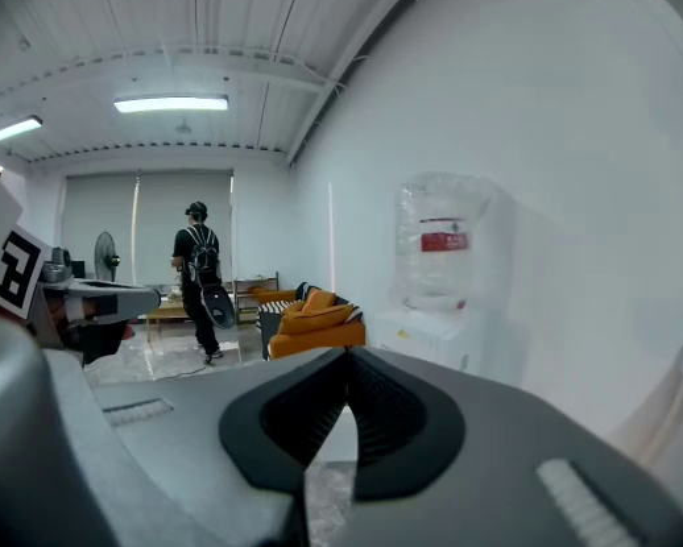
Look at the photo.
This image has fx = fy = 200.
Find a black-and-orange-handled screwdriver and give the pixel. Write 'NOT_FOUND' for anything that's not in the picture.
NOT_FOUND
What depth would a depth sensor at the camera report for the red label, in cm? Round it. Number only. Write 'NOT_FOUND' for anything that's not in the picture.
60
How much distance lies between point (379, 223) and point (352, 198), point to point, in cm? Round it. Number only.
45
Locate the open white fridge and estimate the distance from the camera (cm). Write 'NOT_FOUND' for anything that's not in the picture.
NOT_FOUND
